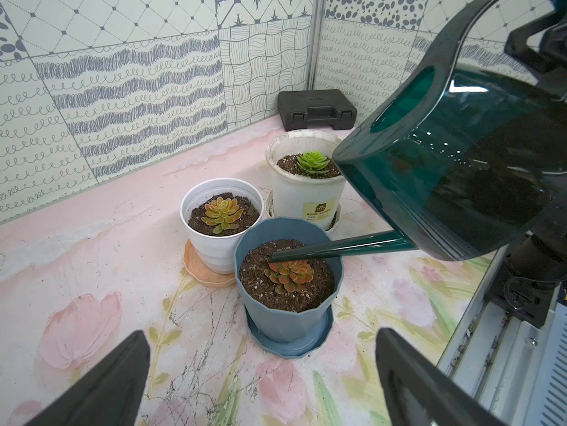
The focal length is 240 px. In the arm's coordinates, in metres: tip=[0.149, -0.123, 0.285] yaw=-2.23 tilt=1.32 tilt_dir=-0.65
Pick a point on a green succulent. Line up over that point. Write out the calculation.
Green succulent: pixel (313, 162)
Where the gripper would land: below the picture
Offset right in the picture ≈ 0.089 m
Offset up in the picture ≈ 0.351 m
Picture right, in the arm's axes = (cos(yaw), sin(yaw)) = (cos(-2.23), sin(-2.23)) = (-0.612, -0.790)
Picture up, in the arm's axes = (-sin(yaw), cos(yaw)) = (0.790, -0.612)
Move = offset right · picture right + offset up · picture up = 0.089 · (-0.612, -0.790) + 0.351 · (0.790, -0.612) = (0.223, -0.285) m
Target = tip + move = (0.149, -0.123) + (0.223, -0.285) = (0.372, -0.408) m
Length of the move = √(0.223² + (-0.285)²) = 0.362 m
Already lined up (within 0.02 m)? 0.362 ≥ 0.02, so no
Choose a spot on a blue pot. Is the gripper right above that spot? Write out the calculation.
Blue pot: pixel (284, 326)
Where the gripper would land: below the picture
Offset right in the picture ≈ 0.018 m
Offset up in the picture ≈ 0.084 m
Picture right, in the arm's axes = (cos(yaw), sin(yaw)) = (cos(-2.23), sin(-2.23)) = (-0.612, -0.790)
Picture up, in the arm's axes = (-sin(yaw), cos(yaw)) = (0.790, -0.612)
Move = offset right · picture right + offset up · picture up = 0.018 · (-0.612, -0.790) + 0.084 · (0.790, -0.612) = (0.055, -0.066) m
Target = tip + move = (0.149, -0.123) + (0.055, -0.066) = (0.204, -0.189) m
Length of the move = √(0.055² + (-0.066)²) = 0.086 m
Lined up (within 0.02 m)? 0.086 ≥ 0.02, so no
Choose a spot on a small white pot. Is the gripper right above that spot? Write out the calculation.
Small white pot: pixel (213, 249)
Where the gripper would land: below the picture
Offset right in the picture ≈ -0.077 m
Offset up in the picture ≈ 0.184 m
Picture right, in the arm's axes = (cos(yaw), sin(yaw)) = (cos(-2.23), sin(-2.23)) = (-0.612, -0.790)
Picture up, in the arm's axes = (-sin(yaw), cos(yaw)) = (0.790, -0.612)
Move = offset right · picture right + offset up · picture up = -0.077 · (-0.612, -0.790) + 0.184 · (0.790, -0.612) = (0.192, -0.052) m
Target = tip + move = (0.149, -0.123) + (0.192, -0.052) = (0.341, -0.175) m
Length of the move = √(0.192² + (-0.052)²) = 0.199 m
Lined up (within 0.02 m)? 0.199 ≥ 0.02, so no
